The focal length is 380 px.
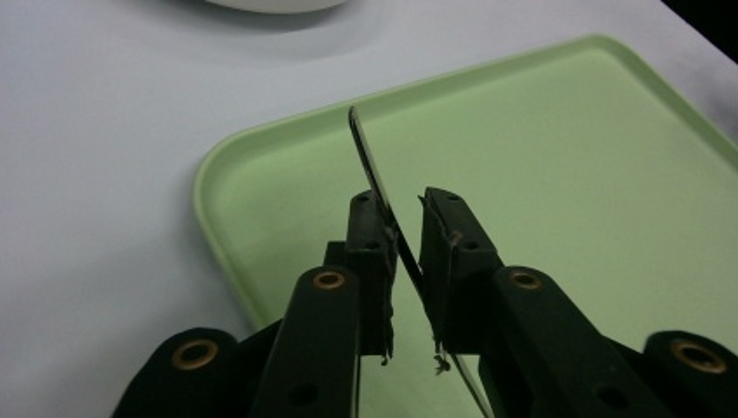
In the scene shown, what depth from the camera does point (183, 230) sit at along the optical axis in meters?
0.15

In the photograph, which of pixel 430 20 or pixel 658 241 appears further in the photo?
pixel 430 20

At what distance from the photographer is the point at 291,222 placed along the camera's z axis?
0.521 ft

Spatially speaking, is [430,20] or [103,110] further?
[430,20]

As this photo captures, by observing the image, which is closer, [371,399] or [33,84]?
[371,399]

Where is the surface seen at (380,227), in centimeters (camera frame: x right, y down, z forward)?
(0.3, 0.4, 9.0)

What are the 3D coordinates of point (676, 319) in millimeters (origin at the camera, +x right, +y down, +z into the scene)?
(168, 60, 205)

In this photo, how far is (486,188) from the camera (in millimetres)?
206

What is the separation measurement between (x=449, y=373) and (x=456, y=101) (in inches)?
6.20

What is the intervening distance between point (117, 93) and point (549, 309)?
7.43 inches

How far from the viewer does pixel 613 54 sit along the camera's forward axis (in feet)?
1.09

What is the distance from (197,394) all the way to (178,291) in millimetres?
95

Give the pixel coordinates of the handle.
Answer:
[375, 171]

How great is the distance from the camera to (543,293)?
0.07 metres

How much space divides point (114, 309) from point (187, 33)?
0.14 metres

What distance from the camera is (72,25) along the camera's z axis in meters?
0.18

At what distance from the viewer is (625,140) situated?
27.8 centimetres

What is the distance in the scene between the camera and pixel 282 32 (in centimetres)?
22.0
